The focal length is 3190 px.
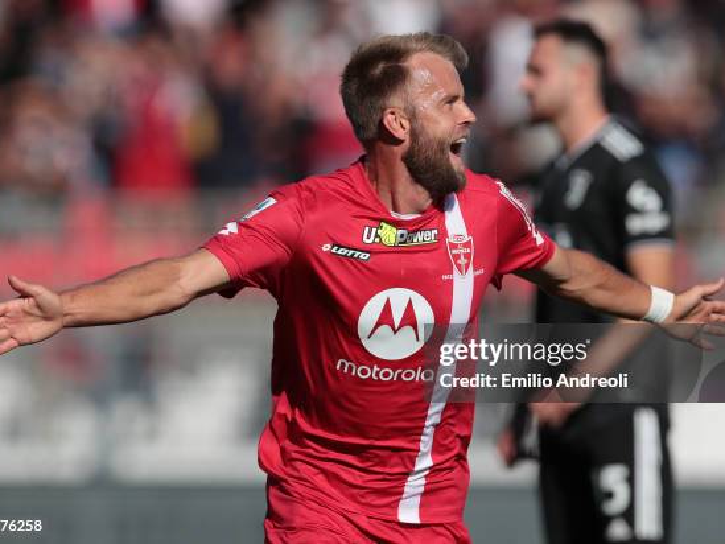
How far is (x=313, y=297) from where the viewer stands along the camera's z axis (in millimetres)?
10890

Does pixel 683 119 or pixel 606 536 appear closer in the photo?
pixel 606 536

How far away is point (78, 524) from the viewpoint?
1931 cm

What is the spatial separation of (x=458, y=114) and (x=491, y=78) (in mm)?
16888

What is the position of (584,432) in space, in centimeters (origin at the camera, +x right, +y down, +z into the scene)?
(98, 71, 1411)

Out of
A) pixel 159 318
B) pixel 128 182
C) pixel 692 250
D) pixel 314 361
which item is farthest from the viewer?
pixel 128 182

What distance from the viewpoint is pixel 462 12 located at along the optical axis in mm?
29175

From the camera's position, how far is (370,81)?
1102 cm

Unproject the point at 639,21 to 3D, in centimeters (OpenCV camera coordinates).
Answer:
(262, -236, 3015)

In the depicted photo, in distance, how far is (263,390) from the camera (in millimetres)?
18967

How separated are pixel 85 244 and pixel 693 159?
6.96m

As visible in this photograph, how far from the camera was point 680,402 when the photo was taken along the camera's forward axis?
13591 millimetres

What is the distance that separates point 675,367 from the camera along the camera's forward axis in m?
13.2

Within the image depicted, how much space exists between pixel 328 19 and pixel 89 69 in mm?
2319

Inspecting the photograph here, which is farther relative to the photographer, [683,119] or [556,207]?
[683,119]

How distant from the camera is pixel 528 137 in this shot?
26.6 meters

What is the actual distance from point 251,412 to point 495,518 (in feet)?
5.59

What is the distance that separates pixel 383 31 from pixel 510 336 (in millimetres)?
16734

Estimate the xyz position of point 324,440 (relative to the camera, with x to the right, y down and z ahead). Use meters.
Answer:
(-0.13, 0.58, 11.06)

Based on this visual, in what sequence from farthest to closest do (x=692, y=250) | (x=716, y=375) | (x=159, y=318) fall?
(x=692, y=250)
(x=159, y=318)
(x=716, y=375)

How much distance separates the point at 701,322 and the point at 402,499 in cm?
163

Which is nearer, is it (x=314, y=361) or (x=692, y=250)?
(x=314, y=361)

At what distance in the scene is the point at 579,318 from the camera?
46.0ft
